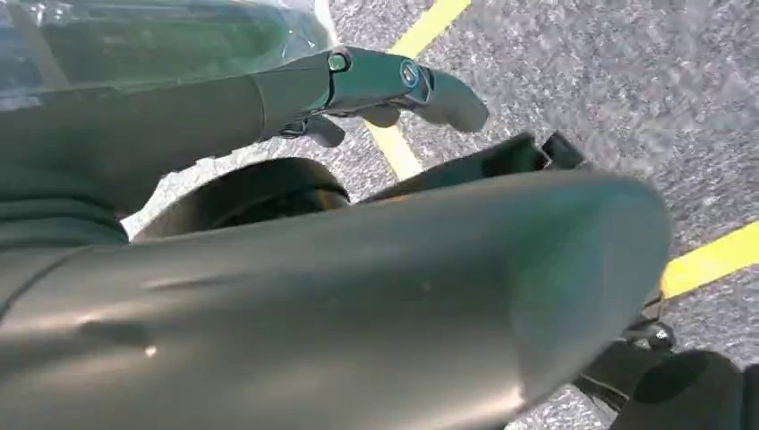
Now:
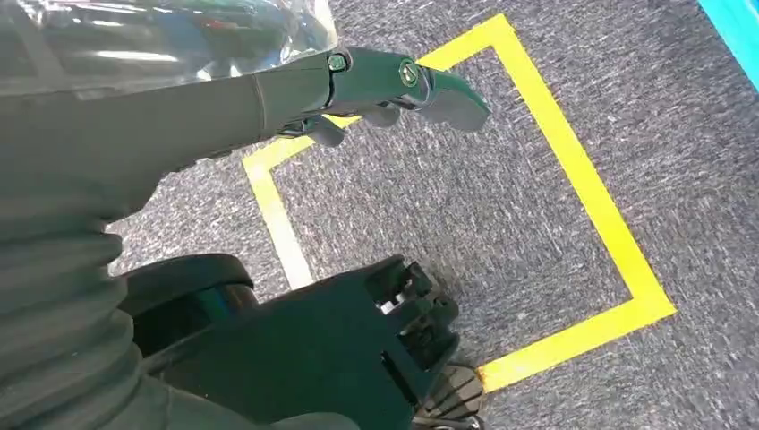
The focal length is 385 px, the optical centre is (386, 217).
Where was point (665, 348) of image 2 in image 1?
out of view
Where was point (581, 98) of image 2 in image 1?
out of view
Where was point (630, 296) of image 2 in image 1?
out of view
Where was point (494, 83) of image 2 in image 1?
out of view
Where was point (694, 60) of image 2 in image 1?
out of view
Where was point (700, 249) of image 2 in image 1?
out of view
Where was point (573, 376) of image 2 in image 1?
out of view
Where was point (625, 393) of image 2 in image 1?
out of view
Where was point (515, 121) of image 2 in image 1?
out of view
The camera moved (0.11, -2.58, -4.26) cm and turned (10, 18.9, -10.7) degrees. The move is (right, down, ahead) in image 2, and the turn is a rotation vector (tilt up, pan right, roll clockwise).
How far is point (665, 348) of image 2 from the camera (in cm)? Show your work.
Same point in image 1: out of view, so can't triangulate
Depth by eye ≈ 52.2 cm
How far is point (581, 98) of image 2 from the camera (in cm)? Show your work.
Same point in image 1: out of view, so can't triangulate
Depth by eye ≈ 59.6 cm
